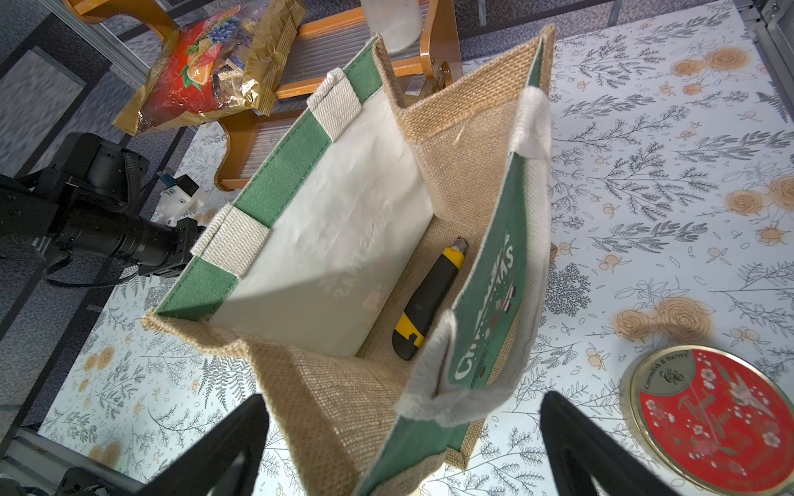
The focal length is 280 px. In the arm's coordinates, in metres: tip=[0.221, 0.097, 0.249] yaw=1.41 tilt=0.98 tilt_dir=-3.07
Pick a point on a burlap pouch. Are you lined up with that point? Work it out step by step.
Burlap pouch: pixel (362, 448)
Spot straight below the gripper: (402, 408)
Gap right in the image ≈ -0.033 m
Gap up in the image ≈ -0.015 m
Image right, in the arm's axes = (cos(yaw), sin(yaw)) = (cos(1.41), sin(1.41)) = (0.160, 0.987)
Image up, in the arm's axes = (-sin(yaw), cos(yaw)) = (-0.987, 0.160)
Move = gap right × image right + gap up × image up = -0.033 × (0.160, 0.987) + (-0.015) × (-0.987, 0.160) = (0.010, -0.035) m
New position = tip + move = (0.221, 0.097) + (0.010, -0.035) = (0.231, 0.062) m
Length of the move = √(0.010² + (-0.035)²) = 0.036 m
Lined up (within 0.02 m)? 0.036 ≥ 0.02, so no
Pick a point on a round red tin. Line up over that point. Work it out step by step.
Round red tin: pixel (707, 414)
Spot straight below the gripper: (402, 408)
Gap right in the image ≈ 0.183 m
Gap up in the image ≈ -0.003 m
Image right, in the arm's axes = (cos(yaw), sin(yaw)) = (cos(1.41), sin(1.41)) = (0.160, 0.987)
Image up, in the arm's axes = (-sin(yaw), cos(yaw)) = (-0.987, 0.160)
Move = gap right × image right + gap up × image up = 0.183 × (0.160, 0.987) + (-0.003) × (-0.987, 0.160) = (0.032, 0.180) m
New position = tip + move = (0.221, 0.097) + (0.032, 0.180) = (0.253, 0.277) m
Length of the move = √(0.032² + 0.180²) = 0.183 m
Lined up to begin with (within 0.02 m)? 0.183 ≥ 0.02, so no
